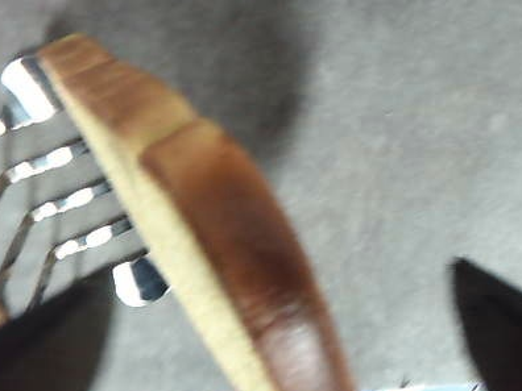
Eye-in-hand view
(1) How far laterally do the gripper fingers have to travel to be aligned with the slice located at [212, 238]? Tell me briefly.
Solution: From here, 1.2 centimeters to the left.
(2) How far ahead of your fingertips is the rack located at [15, 224], counting only the way the gripper faces? Tell me briefly.
Solution: 10.1 centimeters forward.
(3) Find the gripper-frame vertical offset from the pointing axis to the slice located at [212, 238]. Tell me briefly.
Solution: Approximately 2.3 centimeters up.
